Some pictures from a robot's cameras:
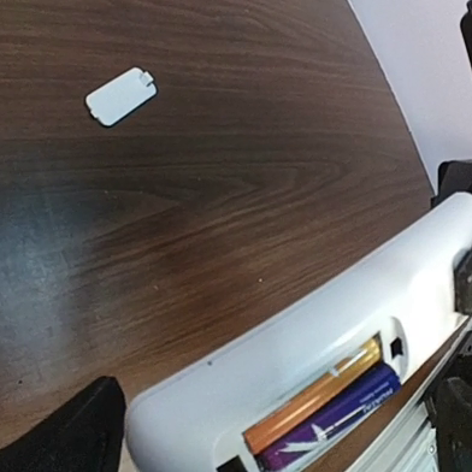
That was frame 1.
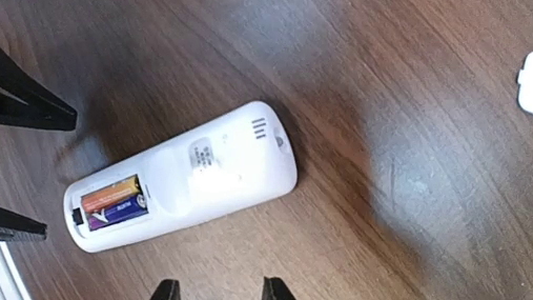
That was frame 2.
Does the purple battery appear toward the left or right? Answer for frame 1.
right
